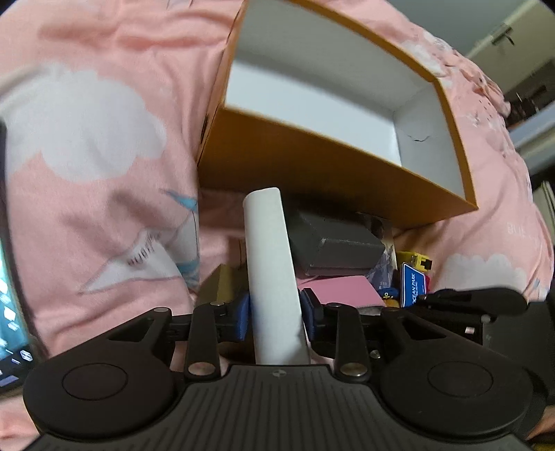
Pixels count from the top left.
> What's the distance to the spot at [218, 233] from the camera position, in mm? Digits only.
204
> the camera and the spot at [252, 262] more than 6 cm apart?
Yep.
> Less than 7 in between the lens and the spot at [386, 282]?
Nope.
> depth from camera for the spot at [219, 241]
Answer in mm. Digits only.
203
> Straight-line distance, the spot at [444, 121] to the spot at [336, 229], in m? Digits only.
0.245
